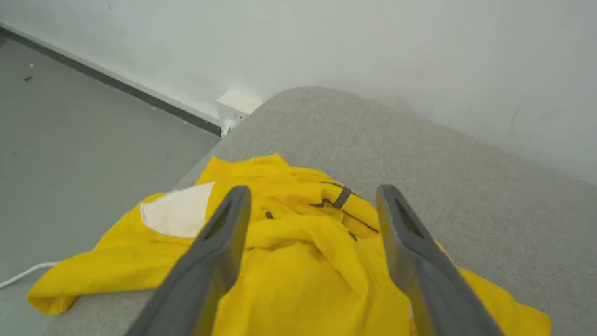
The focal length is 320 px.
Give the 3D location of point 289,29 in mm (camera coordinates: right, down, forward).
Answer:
(-16, -245, 573)

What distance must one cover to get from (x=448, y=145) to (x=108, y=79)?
107.2cm

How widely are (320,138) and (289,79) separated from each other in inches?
12.77

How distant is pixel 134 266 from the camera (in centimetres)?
22.8

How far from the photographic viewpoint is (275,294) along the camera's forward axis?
0.170 metres

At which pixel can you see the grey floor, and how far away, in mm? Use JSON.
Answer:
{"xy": [39, 116], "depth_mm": 984}

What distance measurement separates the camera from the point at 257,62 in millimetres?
668

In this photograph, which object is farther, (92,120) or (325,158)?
(92,120)

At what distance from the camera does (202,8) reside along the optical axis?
2.149 ft

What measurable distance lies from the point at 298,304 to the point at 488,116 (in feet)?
1.461

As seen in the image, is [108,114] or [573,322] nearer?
[573,322]

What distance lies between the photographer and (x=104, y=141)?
92.2 centimetres

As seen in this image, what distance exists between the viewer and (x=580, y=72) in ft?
1.201

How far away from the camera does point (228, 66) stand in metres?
0.724

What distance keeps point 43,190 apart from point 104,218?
19.1cm

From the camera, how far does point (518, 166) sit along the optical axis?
33.8 centimetres

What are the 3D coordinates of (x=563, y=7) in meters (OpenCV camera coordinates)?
(0.308, -0.188, 0.339)
